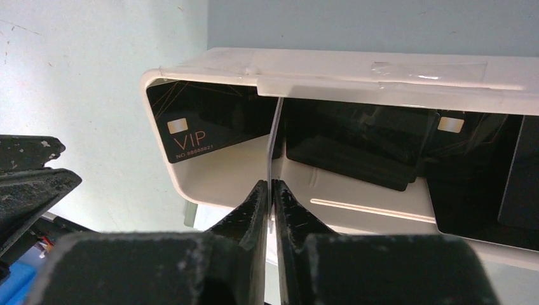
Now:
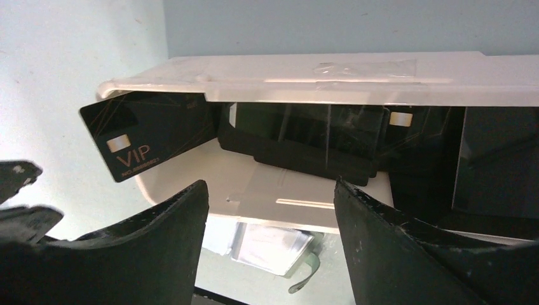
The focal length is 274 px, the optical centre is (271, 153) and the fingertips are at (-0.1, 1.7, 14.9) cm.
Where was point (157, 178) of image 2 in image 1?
[189, 170]
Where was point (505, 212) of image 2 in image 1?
out of view
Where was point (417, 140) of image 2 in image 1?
[466, 147]
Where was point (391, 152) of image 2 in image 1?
[433, 158]
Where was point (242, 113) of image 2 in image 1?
[287, 110]
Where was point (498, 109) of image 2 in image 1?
out of view
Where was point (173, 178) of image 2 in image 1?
[204, 173]
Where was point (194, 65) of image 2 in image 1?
[239, 57]
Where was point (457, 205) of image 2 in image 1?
[502, 217]
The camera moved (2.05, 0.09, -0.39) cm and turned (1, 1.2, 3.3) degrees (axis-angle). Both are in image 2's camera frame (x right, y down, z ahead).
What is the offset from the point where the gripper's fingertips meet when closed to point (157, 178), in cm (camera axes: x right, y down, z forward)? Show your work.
Match in image 1: (189, 170)
Lens distortion: small
Without the rotation = (189, 170) rotated by (-1, -1.2, -3.3) degrees = (184, 180)
Parallax in x = 184 - 157 = 27 px
Pixels from centre = 184 - 271 = -87 px
Depth = (focal length · move right - pixels from centre · move ahead) / parallax = (274 · 2.05 - (-87) · (-0.39)) / 27 = (561.7 - 33.93) / 27 = 527.77 / 27 = 19.5 cm
Right of the camera = (x - centre x) · depth / focal length = (157 - 271) · 19.5 / 274 = -8.1 cm
Down from the camera = (y - centre y) · depth / focal length = (178 - 153) · 19.5 / 274 = 1.8 cm
Offset = (right, down, depth) - fingertips = (-8.1, 1.8, 19.5) - (-0.1, 1.7, 14.9) = (-8.0, 0.1, 4.6) cm
Would closing now pinch that exact spot? no
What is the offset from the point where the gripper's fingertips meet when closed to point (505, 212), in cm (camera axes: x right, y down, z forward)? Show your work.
Match in image 1: out of view, so can't triangulate
Depth ≈ 15.5 cm
Right of the camera ≈ 13.4 cm
Down from the camera ≈ 3.4 cm
Offset = (right, down, depth) - fingertips = (13.4, 3.4, 15.5) - (-0.1, 1.7, 14.9) = (13.5, 1.7, 0.6) cm
Would closing now pinch that exact spot? no
